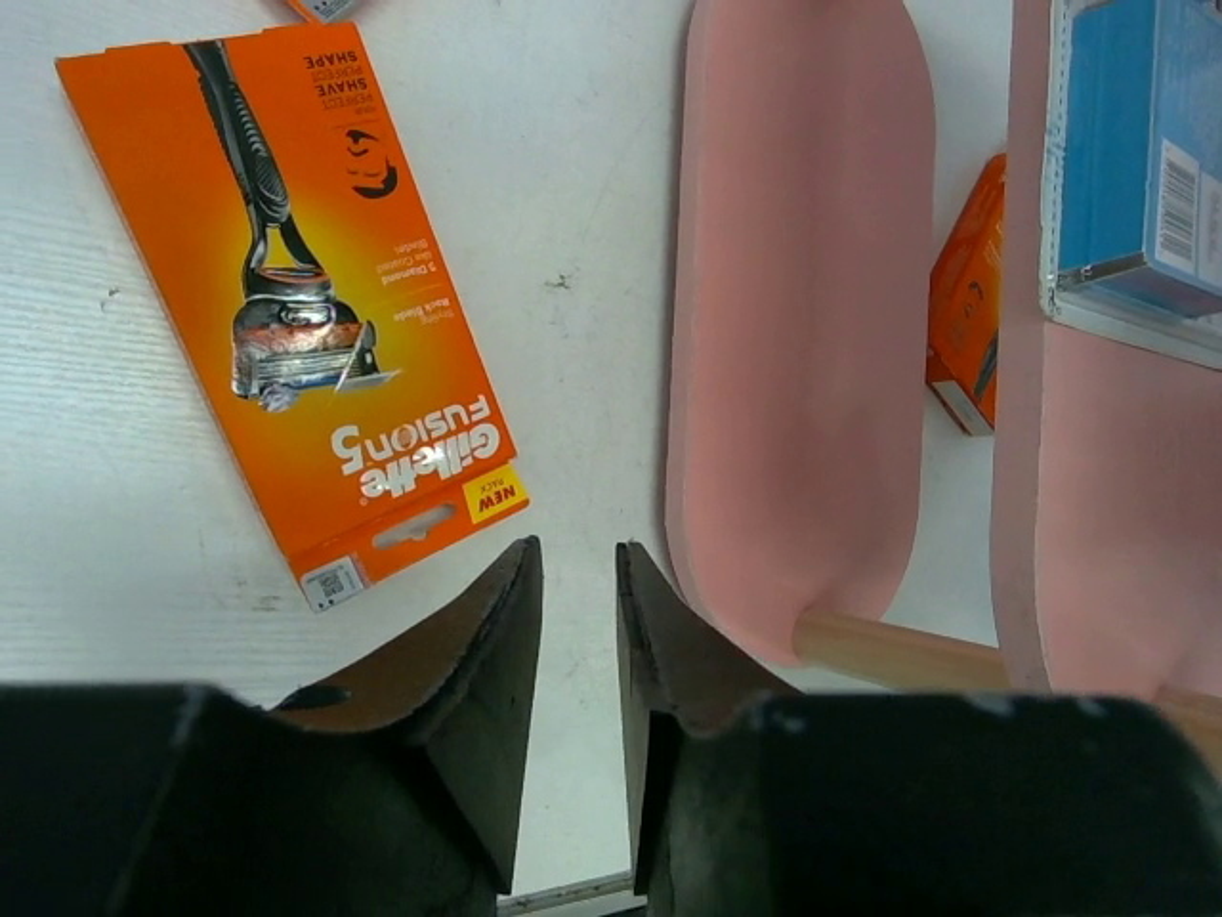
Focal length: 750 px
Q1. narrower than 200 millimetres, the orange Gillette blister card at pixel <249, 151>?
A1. Yes

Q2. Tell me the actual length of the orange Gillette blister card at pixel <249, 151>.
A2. Estimated 196 millimetres.

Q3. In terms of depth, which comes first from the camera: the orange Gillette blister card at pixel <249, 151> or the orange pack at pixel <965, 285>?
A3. Looks like the orange Gillette blister card.

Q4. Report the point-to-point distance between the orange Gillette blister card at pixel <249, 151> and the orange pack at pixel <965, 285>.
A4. ~418 millimetres

